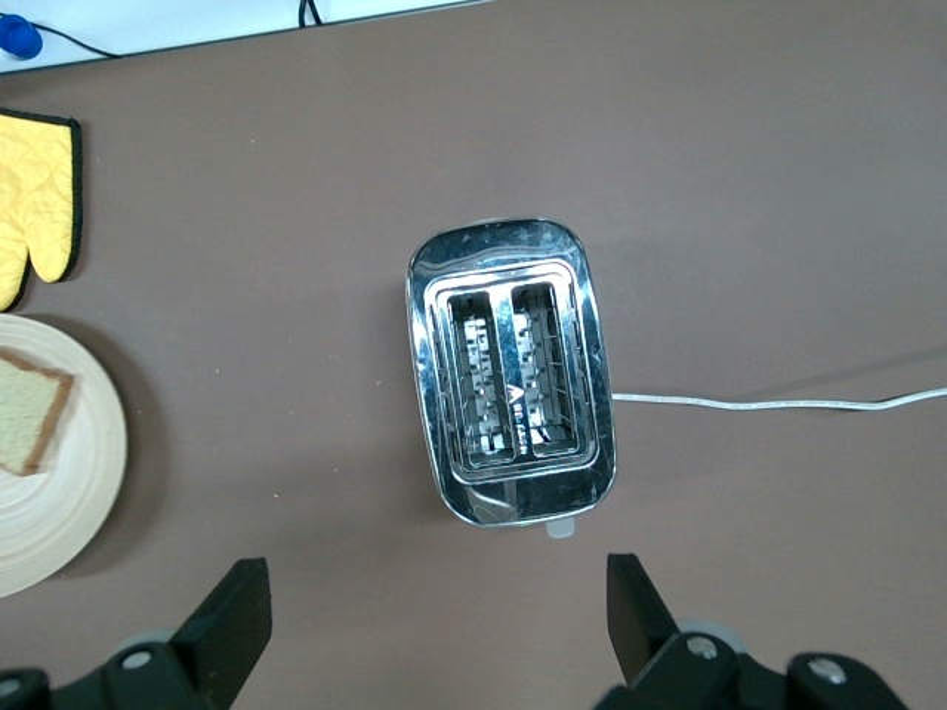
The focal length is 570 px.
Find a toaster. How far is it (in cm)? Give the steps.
Position in the image: (511, 372)
Edges: (482, 224), (540, 521)
Size in the image = √((540 - 482)² + (521 - 224)²) = 303 px
Physical size ≈ 24.6 cm
Distance = focal length · physical size / size in the image = 570 · 24.6 / 303 = 46.3 cm
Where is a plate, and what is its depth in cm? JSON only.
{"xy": [59, 490], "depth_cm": 62.6}
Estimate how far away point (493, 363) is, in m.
0.49
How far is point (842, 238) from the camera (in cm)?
64.3
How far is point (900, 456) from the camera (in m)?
0.64
